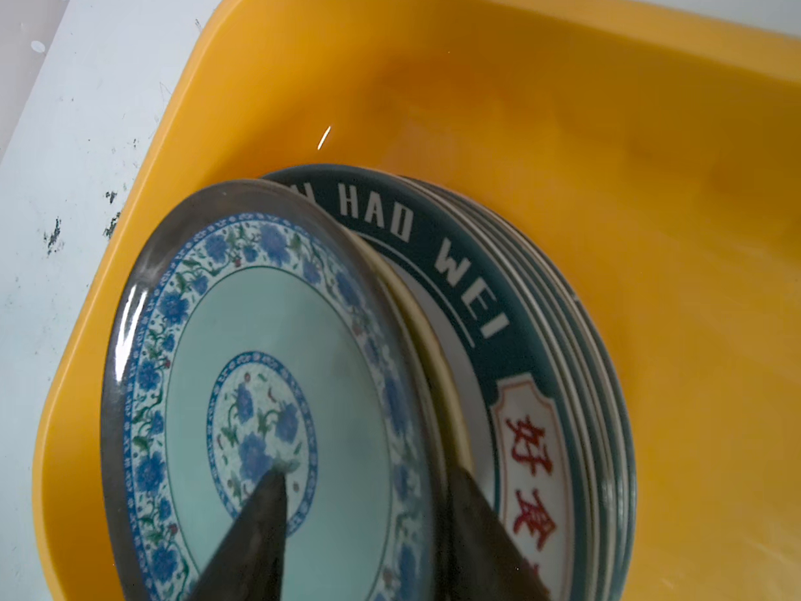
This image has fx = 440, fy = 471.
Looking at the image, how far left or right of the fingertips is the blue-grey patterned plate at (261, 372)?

1.2 inches left

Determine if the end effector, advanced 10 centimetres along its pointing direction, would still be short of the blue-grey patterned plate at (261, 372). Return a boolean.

false

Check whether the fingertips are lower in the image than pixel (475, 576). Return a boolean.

false

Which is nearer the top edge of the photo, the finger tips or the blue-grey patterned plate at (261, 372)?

the blue-grey patterned plate at (261, 372)

